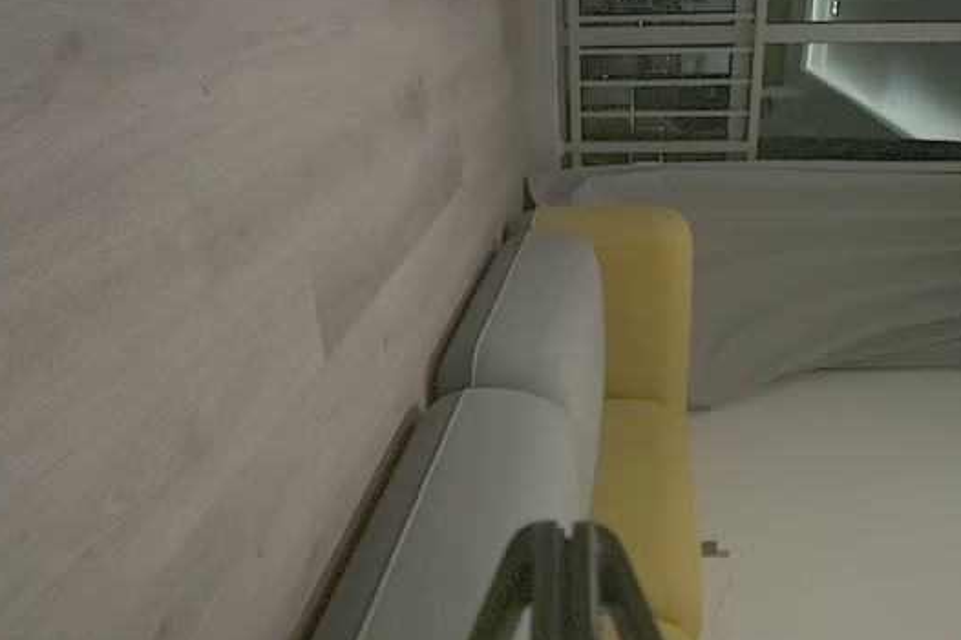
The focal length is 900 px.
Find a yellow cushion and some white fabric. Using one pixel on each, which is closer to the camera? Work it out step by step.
Yellow cushion: at (638, 234), depth ≈ 308.3 cm
White fabric: at (850, 253), depth ≈ 397.4 cm
Comparison: 308.3 < 397.4
Answer: yellow cushion
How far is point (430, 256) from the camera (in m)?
2.114
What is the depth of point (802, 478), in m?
3.481
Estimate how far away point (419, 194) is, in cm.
203.5
